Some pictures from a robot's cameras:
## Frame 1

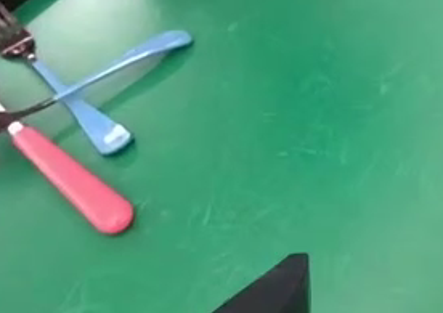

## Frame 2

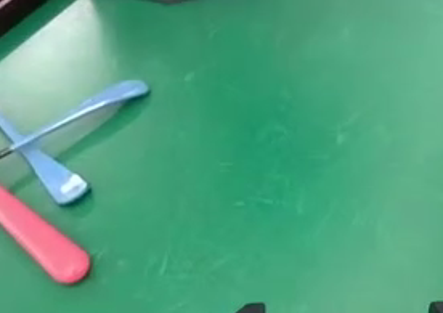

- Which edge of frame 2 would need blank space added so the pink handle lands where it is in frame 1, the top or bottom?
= bottom
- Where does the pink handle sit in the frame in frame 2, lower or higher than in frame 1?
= lower
